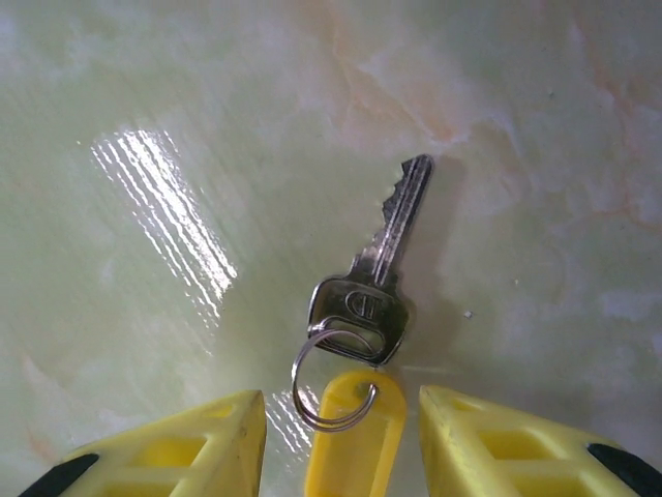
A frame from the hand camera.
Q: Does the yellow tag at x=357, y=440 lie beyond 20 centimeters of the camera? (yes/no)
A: No
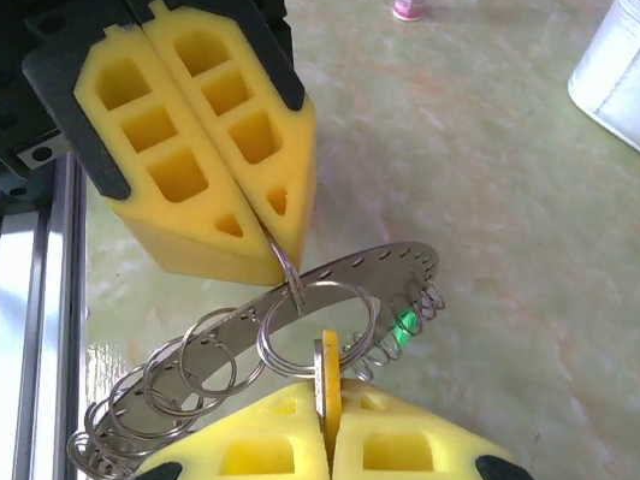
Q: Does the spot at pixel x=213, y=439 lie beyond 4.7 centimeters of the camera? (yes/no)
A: Yes
